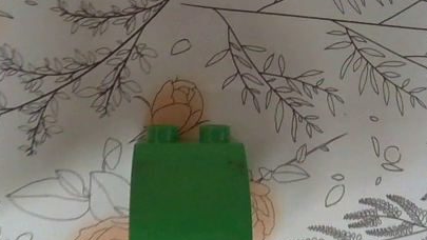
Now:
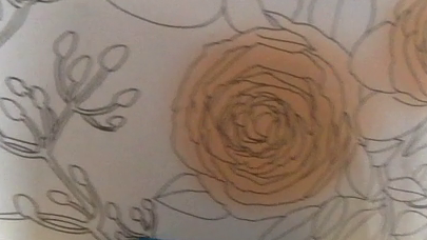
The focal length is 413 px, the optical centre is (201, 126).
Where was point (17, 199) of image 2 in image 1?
out of view
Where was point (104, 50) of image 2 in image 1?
[18, 236]
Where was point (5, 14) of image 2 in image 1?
out of view
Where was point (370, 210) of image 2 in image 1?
out of view
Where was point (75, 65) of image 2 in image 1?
out of view
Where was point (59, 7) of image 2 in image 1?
out of view
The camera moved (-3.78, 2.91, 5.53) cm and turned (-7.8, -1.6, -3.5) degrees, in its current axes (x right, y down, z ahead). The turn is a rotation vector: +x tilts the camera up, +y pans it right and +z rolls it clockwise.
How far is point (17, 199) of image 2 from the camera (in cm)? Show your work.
In image 1: out of view, so can't triangulate
Depth by eye ≈ 8.8 cm
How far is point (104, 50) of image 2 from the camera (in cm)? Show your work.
In image 1: (18, 236)
Lens distortion: small
Without the rotation = (18, 236) rotated by (7.8, 1.6, 3.5) degrees = (31, 166)
Disparity in y = 166 - 50 = 116 px
Pixels from centre = 166 - 126 = 40 px
Depth = (focal length × move down - pixels from centre × move ahead) / disparity = (413 × 2.91 - 40 × 5.53) / 116 = (1201.83 - 221.2) / 116 = 980.63 / 116 = 8.5 cm
